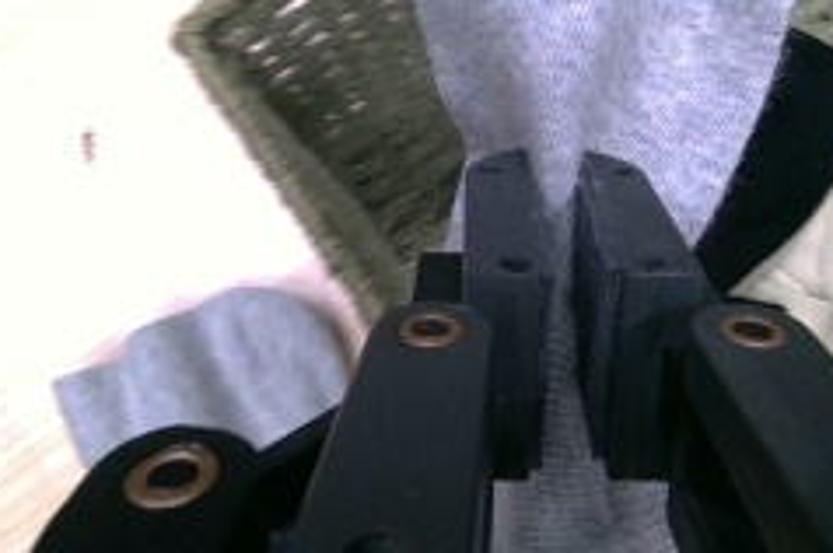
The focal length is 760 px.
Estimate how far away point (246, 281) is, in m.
0.285
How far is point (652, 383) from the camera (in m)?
0.085
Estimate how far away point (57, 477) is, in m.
0.277
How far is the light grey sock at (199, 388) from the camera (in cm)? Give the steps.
Actual span ≈ 10.3 cm
Edges: (78, 440), (332, 331)
Apparent span = √((332 − 78)² + (440 − 331)²) = 276 px
Distance = focal length × actual span ÷ apparent span = 760 × 10.3 ÷ 276 = 28.4 cm
